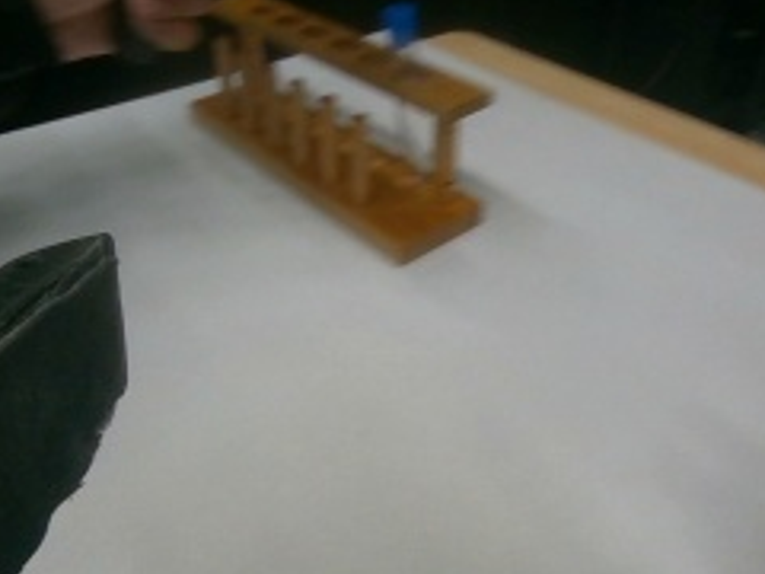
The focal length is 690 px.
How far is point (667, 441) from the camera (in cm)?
28.7
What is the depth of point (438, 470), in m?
0.275
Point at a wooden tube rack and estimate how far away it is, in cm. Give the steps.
Pixel: (400, 202)
Edge pixels: (310, 197), (378, 46)
Apparent size = √((378 - 310)² + (197 - 46)²) = 166 px
True size ≈ 9.9 cm
Distance = focal length · true size / apparent size = 690 · 9.9 / 166 = 41.2 cm
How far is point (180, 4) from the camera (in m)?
0.355
